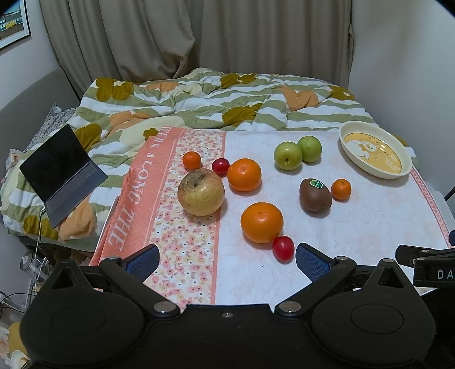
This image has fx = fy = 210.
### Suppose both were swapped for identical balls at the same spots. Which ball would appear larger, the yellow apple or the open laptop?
the yellow apple

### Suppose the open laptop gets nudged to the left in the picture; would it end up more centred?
no

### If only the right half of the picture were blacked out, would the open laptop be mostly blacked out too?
no

